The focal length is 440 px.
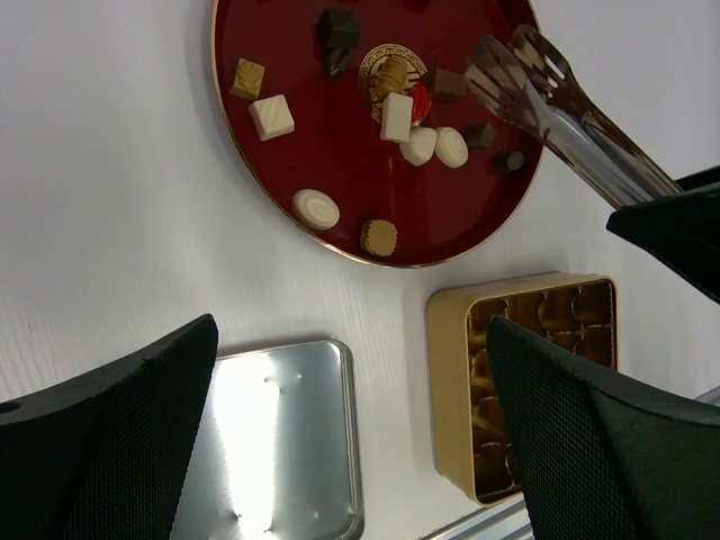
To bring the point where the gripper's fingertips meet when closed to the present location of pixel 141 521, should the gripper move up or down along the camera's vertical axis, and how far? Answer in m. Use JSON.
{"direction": "down", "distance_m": 0.037}

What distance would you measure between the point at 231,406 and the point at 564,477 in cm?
27.8

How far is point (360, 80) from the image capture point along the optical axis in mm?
355

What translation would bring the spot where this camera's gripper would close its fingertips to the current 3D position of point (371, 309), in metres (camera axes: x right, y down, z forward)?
(0.012, 0.014, 0.226)

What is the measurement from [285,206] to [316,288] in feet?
0.228

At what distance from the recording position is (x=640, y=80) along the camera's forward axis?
0.497m

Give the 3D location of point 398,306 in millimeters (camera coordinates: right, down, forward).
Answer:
(33, 30, 386)

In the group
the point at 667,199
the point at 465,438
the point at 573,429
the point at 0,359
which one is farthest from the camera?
the point at 465,438

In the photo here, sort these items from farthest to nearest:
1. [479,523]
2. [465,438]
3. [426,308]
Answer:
[479,523] > [426,308] > [465,438]

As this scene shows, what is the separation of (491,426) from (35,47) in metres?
0.432

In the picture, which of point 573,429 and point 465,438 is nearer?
point 573,429

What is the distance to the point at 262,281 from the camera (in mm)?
335

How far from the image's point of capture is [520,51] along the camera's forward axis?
260 mm

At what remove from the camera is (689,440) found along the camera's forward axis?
0.197ft

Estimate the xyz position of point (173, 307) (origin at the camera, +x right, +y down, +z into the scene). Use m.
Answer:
(-0.132, 0.025, 0.310)

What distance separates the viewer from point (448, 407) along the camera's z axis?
1.248ft

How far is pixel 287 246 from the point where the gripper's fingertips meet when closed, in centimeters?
20.3

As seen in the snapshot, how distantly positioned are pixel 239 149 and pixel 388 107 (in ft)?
0.410

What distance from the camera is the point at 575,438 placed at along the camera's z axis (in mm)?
91

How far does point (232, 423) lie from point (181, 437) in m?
0.227

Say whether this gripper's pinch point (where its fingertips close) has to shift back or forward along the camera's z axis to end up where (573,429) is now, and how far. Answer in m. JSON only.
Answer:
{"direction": "back", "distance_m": 0.058}

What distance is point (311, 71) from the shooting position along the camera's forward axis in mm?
339

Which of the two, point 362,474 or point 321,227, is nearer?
point 321,227

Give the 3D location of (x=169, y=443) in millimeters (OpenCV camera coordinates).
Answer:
(-49, 44, 111)

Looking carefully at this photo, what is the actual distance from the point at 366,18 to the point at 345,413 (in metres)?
0.324

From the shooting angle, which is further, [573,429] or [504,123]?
[504,123]

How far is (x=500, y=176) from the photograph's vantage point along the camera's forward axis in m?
0.417
